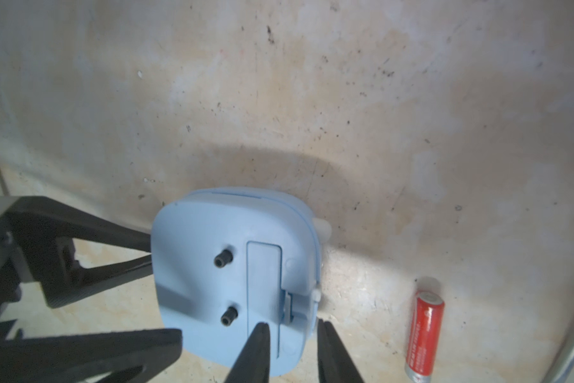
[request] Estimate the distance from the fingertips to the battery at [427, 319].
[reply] That's about 7.1 centimetres.
